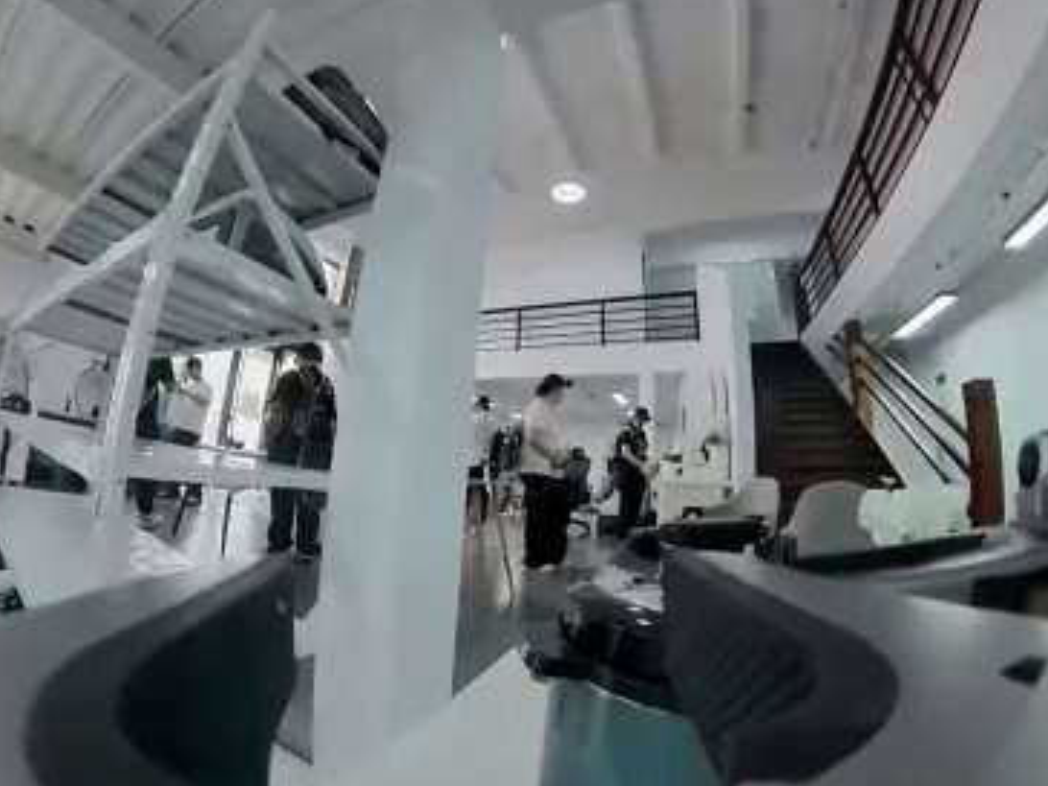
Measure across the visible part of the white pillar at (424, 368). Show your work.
Real size ≈ 27.9 cm
Edges: (353, 363), (473, 373)
Apparent size = sqrt((473 - 353)^2 + (373 - 363)^2) = 120 px
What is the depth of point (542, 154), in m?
6.60
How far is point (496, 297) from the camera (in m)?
7.33
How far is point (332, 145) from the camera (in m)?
1.04
